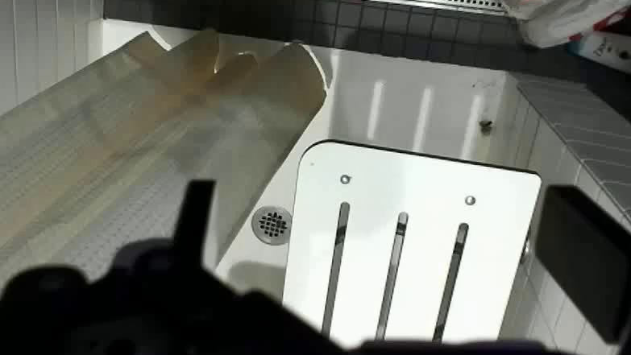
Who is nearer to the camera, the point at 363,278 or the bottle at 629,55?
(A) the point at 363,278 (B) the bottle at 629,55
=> A
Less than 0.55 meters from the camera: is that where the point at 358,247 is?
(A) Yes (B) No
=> B
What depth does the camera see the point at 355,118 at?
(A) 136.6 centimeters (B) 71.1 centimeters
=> A
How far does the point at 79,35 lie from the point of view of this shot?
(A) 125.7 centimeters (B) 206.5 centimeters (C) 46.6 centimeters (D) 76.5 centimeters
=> A
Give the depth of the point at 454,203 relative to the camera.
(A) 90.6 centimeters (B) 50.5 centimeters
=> A
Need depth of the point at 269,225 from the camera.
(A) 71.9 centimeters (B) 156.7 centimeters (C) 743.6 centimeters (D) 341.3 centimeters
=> B
